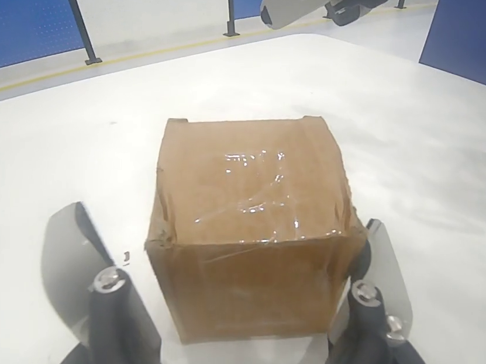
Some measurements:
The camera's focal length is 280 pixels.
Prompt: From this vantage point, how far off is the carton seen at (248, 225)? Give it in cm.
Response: 9.6

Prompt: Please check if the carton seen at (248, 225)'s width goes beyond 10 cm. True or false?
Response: False

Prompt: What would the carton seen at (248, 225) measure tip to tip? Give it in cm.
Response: 10.7

